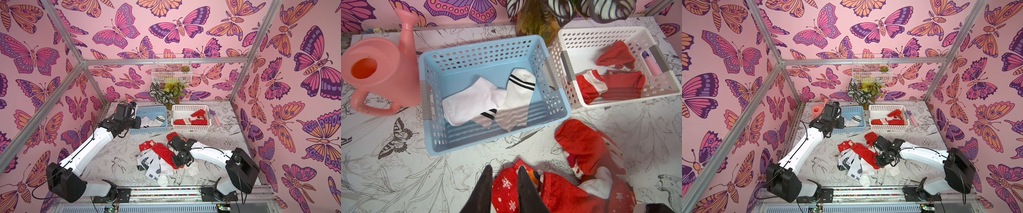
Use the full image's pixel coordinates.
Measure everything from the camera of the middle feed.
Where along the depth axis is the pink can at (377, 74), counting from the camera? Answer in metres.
0.205 m
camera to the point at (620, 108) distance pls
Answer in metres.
0.371 m
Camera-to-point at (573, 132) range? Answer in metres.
0.309 m
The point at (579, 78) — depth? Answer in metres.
0.362 m
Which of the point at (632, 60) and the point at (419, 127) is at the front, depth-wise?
the point at (419, 127)
